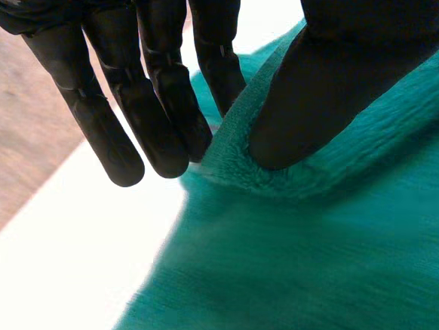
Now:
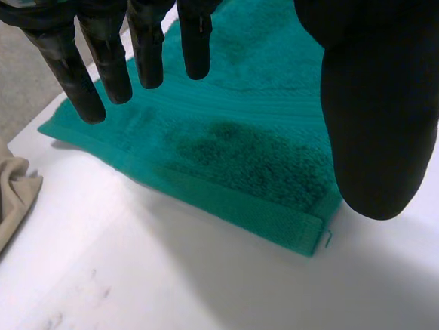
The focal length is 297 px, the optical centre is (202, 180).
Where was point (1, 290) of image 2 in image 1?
out of view
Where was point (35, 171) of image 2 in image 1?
out of view
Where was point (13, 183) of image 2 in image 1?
out of view
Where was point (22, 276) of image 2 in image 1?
out of view
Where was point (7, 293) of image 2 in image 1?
out of view
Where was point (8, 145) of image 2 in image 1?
out of view
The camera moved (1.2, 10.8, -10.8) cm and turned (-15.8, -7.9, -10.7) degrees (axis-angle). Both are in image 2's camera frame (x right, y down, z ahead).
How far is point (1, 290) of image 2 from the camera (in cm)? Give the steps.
In image 1: out of view, so can't triangulate
Estimated depth ≈ 24.7 cm
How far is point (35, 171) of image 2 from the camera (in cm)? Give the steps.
In image 1: out of view, so can't triangulate
Estimated depth ≈ 39.1 cm
